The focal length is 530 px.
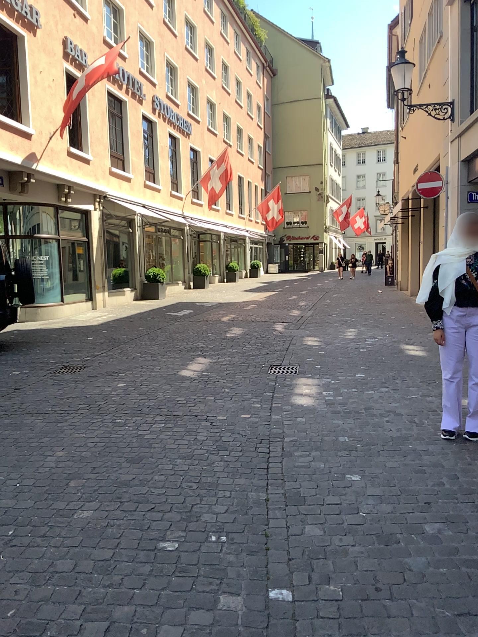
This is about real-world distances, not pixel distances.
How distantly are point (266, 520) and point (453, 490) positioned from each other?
3.72ft

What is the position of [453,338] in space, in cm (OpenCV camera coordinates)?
(153, 16, 381)

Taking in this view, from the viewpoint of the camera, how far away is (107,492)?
3.12m

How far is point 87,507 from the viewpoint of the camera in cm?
293

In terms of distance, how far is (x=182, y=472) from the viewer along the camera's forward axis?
3.43 m

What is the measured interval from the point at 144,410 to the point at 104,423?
1.50 feet

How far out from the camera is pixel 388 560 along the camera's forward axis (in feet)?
7.84

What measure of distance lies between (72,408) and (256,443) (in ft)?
6.42

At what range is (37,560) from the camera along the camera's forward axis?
2.40 m

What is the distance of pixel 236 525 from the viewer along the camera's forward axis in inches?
108

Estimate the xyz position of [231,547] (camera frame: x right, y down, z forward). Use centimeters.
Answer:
(-4, 110, 254)

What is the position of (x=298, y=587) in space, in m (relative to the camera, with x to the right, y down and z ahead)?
(0.24, 1.13, 2.21)

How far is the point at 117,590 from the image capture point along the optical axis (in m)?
2.19

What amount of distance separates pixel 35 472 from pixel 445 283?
310cm

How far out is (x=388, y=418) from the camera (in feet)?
14.6

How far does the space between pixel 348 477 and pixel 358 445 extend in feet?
1.93

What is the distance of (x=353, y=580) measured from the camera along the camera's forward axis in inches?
88.6
